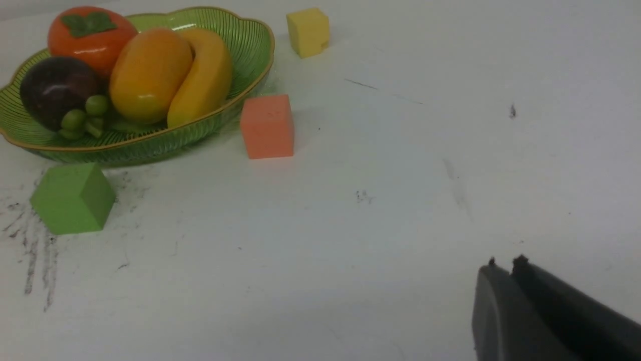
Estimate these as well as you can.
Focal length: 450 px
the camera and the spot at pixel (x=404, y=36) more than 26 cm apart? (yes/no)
yes
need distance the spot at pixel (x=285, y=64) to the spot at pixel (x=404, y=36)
12.7 cm
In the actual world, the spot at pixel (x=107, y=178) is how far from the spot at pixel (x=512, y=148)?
30.8 cm
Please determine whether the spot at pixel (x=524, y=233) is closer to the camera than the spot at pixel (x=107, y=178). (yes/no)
yes
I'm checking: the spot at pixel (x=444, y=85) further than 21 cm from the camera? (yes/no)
yes
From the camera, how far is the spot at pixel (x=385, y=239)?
28.2 cm
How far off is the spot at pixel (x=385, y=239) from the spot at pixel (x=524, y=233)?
8.3 cm
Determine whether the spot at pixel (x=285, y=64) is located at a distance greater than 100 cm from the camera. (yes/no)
no
